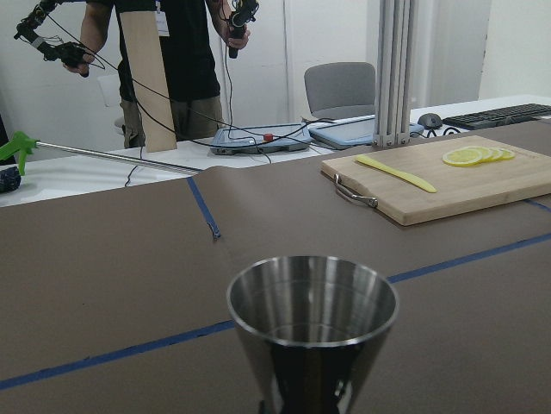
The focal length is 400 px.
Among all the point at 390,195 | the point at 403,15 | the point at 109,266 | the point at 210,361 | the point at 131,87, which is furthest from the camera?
the point at 131,87

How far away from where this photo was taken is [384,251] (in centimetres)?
43.4

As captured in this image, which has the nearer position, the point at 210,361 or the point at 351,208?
the point at 210,361

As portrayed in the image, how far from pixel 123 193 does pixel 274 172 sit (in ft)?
0.814

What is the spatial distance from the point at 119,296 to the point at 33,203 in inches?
13.21

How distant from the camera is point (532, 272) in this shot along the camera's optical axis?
38.4 cm

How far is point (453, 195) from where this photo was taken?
51.6 centimetres

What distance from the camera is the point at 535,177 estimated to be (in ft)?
1.824

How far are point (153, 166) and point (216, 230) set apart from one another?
1.806 feet

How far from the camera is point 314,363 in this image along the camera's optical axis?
0.167 meters

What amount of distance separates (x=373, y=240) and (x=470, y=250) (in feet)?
0.332

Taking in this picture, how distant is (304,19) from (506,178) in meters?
2.304

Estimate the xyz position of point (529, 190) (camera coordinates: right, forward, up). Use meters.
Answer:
(0.335, 0.527, 0.025)

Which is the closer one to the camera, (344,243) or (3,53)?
(344,243)

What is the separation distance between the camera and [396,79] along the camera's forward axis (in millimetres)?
719

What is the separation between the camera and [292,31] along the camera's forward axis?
2544 mm

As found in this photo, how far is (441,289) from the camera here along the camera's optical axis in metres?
0.368

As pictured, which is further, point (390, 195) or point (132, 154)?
point (132, 154)

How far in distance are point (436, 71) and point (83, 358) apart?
2773mm

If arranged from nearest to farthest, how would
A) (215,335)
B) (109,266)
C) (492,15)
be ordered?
(215,335)
(109,266)
(492,15)

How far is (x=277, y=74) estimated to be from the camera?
2615 mm

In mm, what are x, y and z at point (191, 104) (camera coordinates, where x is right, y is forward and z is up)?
(-331, 1569, 409)

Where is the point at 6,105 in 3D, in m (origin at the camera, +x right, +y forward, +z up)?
(-1.452, 2.146, 0.558)
